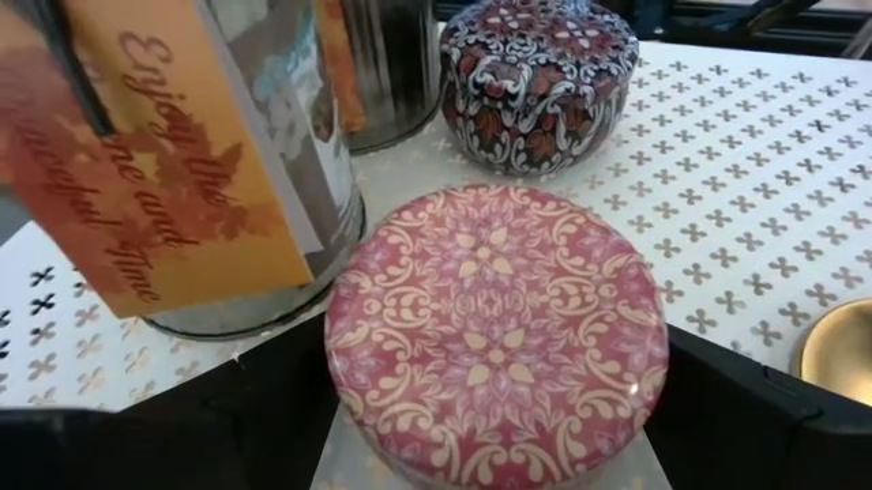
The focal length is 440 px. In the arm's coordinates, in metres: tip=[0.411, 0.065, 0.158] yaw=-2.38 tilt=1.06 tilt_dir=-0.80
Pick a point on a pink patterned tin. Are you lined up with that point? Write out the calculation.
Pink patterned tin: at (497, 335)
Spot straight below the gripper: (480, 326)
Offset right in the picture ~ 0.000 m
Offset up in the picture ~ -0.020 m
Picture right, in the arm's axes = (cos(yaw), sin(yaw)) = (cos(-2.38), sin(-2.38)) = (-0.724, -0.690)
Picture up, in the arm's axes = (-sin(yaw), cos(yaw)) = (0.690, -0.724)
Move = offset right * picture right + offset up * picture up = 0.000 * (-0.724, -0.690) + (-0.020) * (0.690, -0.724) = (-0.014, 0.014) m
Target = tip + move = (0.411, 0.065) + (-0.014, 0.014) = (0.397, 0.079) m
Length of the move = sqrt((-0.014)**2 + 0.014**2) = 0.01980 m
Lined up (within 0.02 m)? 0.01980 < 0.02, so yes
